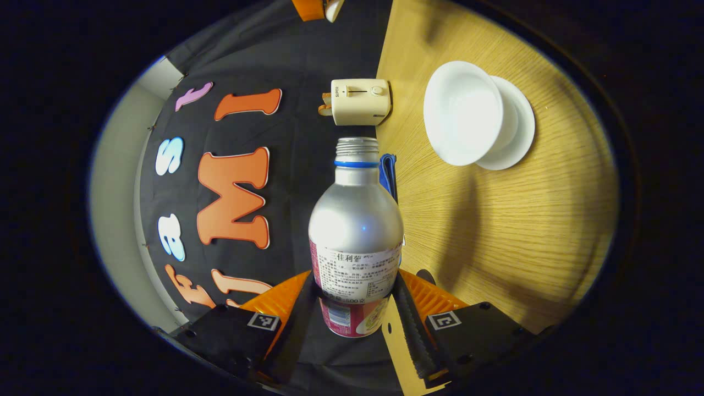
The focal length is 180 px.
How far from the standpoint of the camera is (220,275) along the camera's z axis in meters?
0.45

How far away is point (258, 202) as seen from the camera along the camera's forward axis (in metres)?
0.50

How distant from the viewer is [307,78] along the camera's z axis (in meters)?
0.43

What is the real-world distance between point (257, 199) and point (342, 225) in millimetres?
513

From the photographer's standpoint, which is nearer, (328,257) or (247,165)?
(328,257)

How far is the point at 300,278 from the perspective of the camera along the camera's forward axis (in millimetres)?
116

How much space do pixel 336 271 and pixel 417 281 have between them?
0.06 m

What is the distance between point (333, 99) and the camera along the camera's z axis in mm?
349

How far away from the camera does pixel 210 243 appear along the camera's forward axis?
0.47m

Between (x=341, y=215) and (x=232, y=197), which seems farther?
(x=232, y=197)

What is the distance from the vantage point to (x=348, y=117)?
1.389 ft

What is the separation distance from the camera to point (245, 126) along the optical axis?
0.49 m

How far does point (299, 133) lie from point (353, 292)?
55.8 centimetres

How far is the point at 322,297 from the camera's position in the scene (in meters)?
0.11

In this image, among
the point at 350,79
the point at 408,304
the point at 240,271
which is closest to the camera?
the point at 408,304

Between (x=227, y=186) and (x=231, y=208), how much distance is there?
0.288ft

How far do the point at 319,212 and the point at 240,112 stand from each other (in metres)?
0.65

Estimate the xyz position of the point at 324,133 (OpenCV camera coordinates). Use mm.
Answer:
(-88, -247, 525)

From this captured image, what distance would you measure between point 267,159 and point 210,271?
0.52 metres

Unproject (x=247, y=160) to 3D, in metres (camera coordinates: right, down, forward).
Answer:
(-0.351, -0.156, 0.507)

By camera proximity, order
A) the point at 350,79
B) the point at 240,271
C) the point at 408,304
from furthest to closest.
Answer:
the point at 240,271
the point at 350,79
the point at 408,304

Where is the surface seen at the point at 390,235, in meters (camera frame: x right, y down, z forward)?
(0.020, 0.020, 0.089)

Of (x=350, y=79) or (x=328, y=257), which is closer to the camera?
(x=328, y=257)
